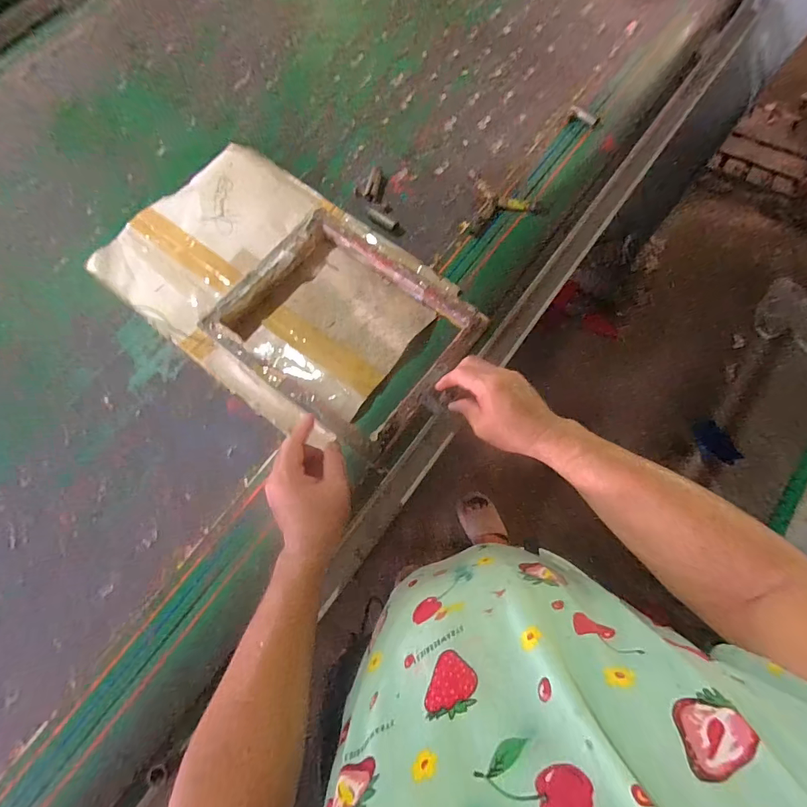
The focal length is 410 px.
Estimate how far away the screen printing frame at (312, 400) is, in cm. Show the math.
Edges: (263, 260), (426, 393)
Physical size ≈ 31.1 cm
Size in pixels = √((426 − 263)² + (393 − 260)²) = 210 px
Distance from the camera = focal length × physical size ÷ size in pixels = 410 × 31.1 ÷ 210 = 60.7 cm
